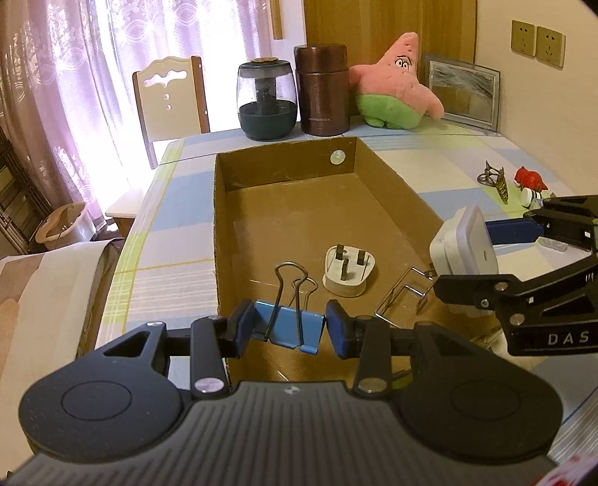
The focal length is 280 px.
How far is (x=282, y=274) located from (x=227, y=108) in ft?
4.342

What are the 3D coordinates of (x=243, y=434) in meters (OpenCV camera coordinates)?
(-0.010, 0.039, 0.045)

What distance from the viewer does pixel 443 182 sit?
40.3 centimetres

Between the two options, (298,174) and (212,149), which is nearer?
(298,174)

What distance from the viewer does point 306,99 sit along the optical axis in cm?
52.3

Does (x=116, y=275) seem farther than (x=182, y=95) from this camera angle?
No

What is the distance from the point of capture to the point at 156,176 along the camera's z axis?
0.481 metres

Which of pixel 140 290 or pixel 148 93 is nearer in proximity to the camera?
pixel 140 290

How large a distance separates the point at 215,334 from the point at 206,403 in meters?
0.038

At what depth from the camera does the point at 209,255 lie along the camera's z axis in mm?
316

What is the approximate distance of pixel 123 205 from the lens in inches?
41.23

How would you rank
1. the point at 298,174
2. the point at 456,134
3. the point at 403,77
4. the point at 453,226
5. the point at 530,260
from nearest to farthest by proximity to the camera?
the point at 453,226 < the point at 530,260 < the point at 298,174 < the point at 403,77 < the point at 456,134

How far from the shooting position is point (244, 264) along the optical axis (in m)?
0.301

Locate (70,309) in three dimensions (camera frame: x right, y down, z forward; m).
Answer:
(-0.606, 0.197, 0.572)

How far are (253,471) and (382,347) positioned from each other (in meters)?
0.057

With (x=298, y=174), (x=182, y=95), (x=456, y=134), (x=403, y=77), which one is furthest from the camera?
(x=182, y=95)

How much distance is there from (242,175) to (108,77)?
131.8 centimetres

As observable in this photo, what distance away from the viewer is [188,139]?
602 millimetres

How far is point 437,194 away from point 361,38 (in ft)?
1.377

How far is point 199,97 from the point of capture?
3.335 feet

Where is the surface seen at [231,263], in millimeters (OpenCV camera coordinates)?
(-64, 27, 295)

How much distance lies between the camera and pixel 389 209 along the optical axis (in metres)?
0.343

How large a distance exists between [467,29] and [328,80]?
49.1 centimetres
